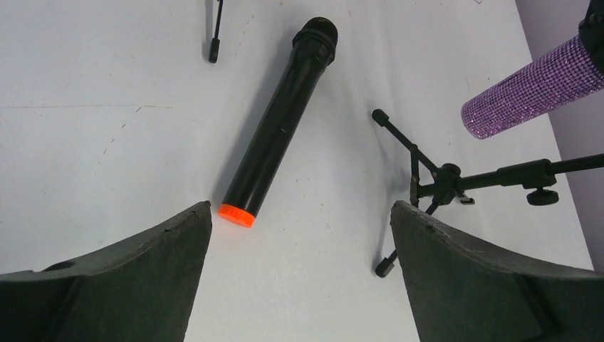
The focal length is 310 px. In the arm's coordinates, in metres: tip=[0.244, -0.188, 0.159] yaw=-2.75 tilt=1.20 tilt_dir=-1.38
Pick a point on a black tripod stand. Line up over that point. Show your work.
Black tripod stand: pixel (531, 174)
Going straight down, the gripper lands at: (227, 233)
Error right in the image ≈ 0.219 m
Error up in the image ≈ 0.045 m
Image right, in the arm's axes = (cos(yaw), sin(yaw)) = (cos(-2.75), sin(-2.75)) = (-0.924, -0.382)
Image up, in the arm's axes = (-sin(yaw), cos(yaw)) = (0.382, -0.924)
Move = error right · image right + error up · image up = 0.219 · (-0.924, -0.382) + 0.045 · (0.382, -0.924) = (-0.185, -0.125) m
Goal = tip + move = (0.244, -0.188) + (-0.185, -0.125) = (0.059, -0.313) m
Length of the move = √((-0.185)² + (-0.125)²) = 0.223 m
Lined up to begin with (within 0.02 m)? 0.223 ≥ 0.02, so no
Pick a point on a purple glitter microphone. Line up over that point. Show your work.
Purple glitter microphone: pixel (560, 78)
Going straight down, the gripper lands at: (227, 233)
Error right in the image ≈ 0.161 m
Error up in the image ≈ 0.089 m
Image right, in the arm's axes = (cos(yaw), sin(yaw)) = (cos(-2.75), sin(-2.75)) = (-0.924, -0.382)
Image up, in the arm's axes = (-sin(yaw), cos(yaw)) = (0.382, -0.924)
Move = error right · image right + error up · image up = 0.161 · (-0.924, -0.382) + 0.089 · (0.382, -0.924) = (-0.115, -0.144) m
Goal = tip + move = (0.244, -0.188) + (-0.115, -0.144) = (0.129, -0.332) m
Length of the move = √((-0.115)² + (-0.144)²) = 0.184 m
Lined up to begin with (within 0.02 m)? 0.184 ≥ 0.02, so no
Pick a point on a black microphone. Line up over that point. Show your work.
Black microphone: pixel (315, 39)
Going straight down, the gripper lands at: (227, 233)
Error right in the image ≈ 0.069 m
Error up in the image ≈ 0.201 m
Image right, in the arm's axes = (cos(yaw), sin(yaw)) = (cos(-2.75), sin(-2.75)) = (-0.924, -0.382)
Image up, in the arm's axes = (-sin(yaw), cos(yaw)) = (0.382, -0.924)
Move = error right · image right + error up · image up = 0.069 · (-0.924, -0.382) + 0.201 · (0.382, -0.924) = (0.013, -0.212) m
Goal = tip + move = (0.244, -0.188) + (0.013, -0.212) = (0.257, -0.400) m
Length of the move = √(0.013² + (-0.212)²) = 0.212 m
Lined up to begin with (within 0.02 m)? 0.212 ≥ 0.02, so no
